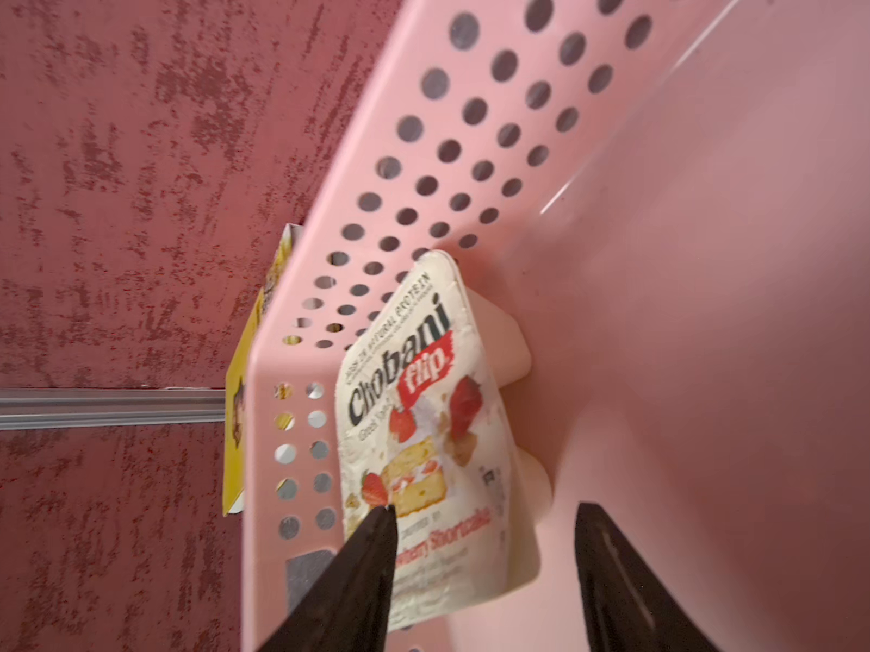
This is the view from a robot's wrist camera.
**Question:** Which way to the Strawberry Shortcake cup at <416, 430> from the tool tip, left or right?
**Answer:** Should be left.

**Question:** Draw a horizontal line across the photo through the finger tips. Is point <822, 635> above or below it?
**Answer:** In the photo, point <822, 635> is below the finger tips.

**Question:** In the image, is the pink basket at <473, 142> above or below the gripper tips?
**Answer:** In the image, the pink basket at <473, 142> is above the gripper tips.

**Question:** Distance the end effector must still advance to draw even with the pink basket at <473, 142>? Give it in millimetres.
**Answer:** Close to 74 millimetres.

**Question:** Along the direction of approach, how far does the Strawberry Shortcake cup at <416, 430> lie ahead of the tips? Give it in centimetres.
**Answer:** 4.0 centimetres more.

